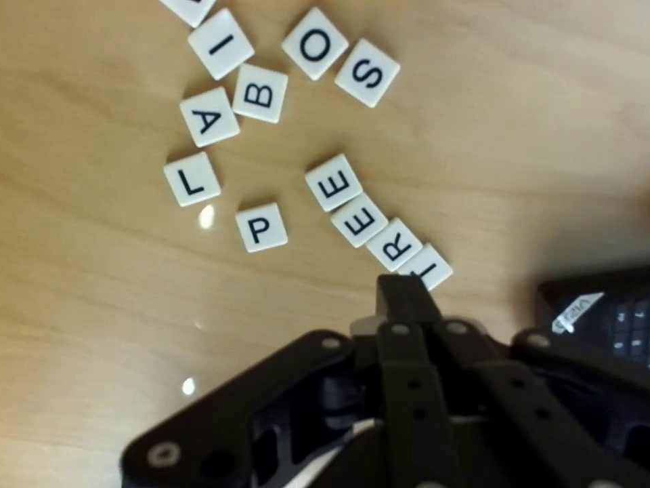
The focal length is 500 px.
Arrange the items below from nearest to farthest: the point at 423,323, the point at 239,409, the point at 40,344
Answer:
the point at 239,409 → the point at 423,323 → the point at 40,344

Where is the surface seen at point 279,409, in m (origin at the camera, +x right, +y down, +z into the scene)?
(-0.009, 0.033, 0.100)

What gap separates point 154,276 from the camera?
22.6 cm

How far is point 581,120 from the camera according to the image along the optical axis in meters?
0.20

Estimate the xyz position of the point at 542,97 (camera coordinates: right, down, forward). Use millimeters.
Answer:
(86, -58, 200)

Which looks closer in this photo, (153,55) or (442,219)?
(153,55)

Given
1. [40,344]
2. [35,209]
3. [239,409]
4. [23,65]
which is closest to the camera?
[239,409]

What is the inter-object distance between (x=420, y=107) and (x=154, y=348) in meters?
0.17

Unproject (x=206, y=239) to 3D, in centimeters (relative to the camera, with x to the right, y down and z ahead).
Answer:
(-5.3, -0.2, 21.9)

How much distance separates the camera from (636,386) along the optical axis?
104 mm

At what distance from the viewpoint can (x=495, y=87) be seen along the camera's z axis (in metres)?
0.20

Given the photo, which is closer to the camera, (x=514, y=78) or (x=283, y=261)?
(x=514, y=78)

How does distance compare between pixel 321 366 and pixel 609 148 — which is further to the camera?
pixel 609 148

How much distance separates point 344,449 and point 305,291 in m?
0.14

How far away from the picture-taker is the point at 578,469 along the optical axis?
0.243 feet

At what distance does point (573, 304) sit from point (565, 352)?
0.331ft

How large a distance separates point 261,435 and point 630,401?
2.98 inches

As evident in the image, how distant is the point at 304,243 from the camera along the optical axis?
221 mm

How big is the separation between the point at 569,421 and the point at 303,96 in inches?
5.89

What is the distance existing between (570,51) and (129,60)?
0.17 metres

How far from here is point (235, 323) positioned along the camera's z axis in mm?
236

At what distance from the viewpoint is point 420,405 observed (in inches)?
3.61

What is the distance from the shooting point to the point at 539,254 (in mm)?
226
